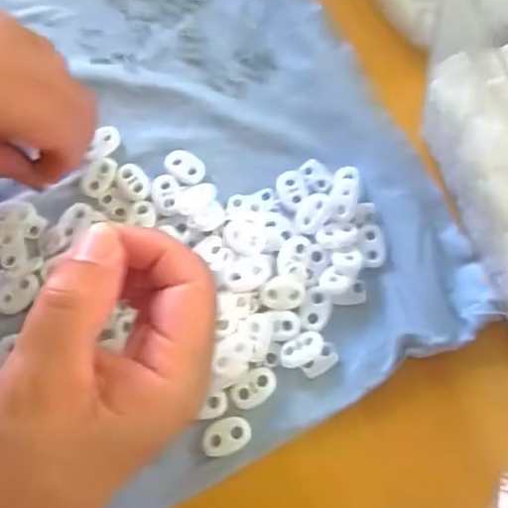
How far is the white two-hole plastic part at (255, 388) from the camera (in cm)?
28.0
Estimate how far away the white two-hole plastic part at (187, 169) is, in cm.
31.6
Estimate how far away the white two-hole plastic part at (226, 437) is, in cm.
27.2
